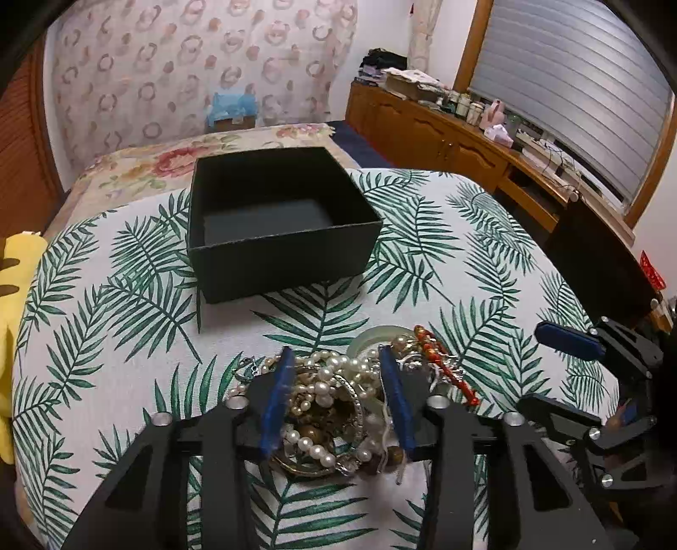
camera to the wooden dresser located at 444,140 longer than camera to the floral cover located at 169,161?
(1) Yes (2) No
(1)
Please tell me the depth of the open black box located at 279,254 as seen from the camera.
(1) 8.5 centimetres (2) 15.9 centimetres (3) 4.5 centimetres (4) 2.4 centimetres
(2)
In this image, is pixel 273,172 over 50 centimetres away from the camera?
(1) Yes (2) No
(2)
Are the camera and pixel 251,358 separated by more than 8 centimetres?
(1) Yes (2) No
(1)
Which of these two is further from the camera: pixel 160,145, pixel 187,276?
(1) pixel 160,145 (2) pixel 187,276
(1)
If I'm looking through this camera, how far away is pixel 386,509?
(1) 15.9 centimetres (2) 23.1 centimetres (3) 11.0 centimetres (4) 7.6 centimetres
(3)
What's the distance from my viewpoint to pixel 462,97?
(1) 31.7 centimetres (2) 128.3 centimetres (3) 63.7 centimetres
(2)
